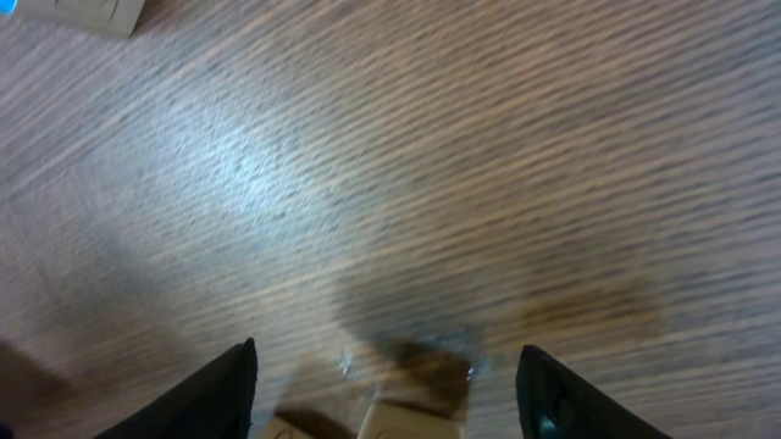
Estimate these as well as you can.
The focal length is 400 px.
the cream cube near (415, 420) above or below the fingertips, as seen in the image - below
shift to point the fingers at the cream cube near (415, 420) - right 1 cm / down 3 cm
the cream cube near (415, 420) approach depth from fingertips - 1 cm
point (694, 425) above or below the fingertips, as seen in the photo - below
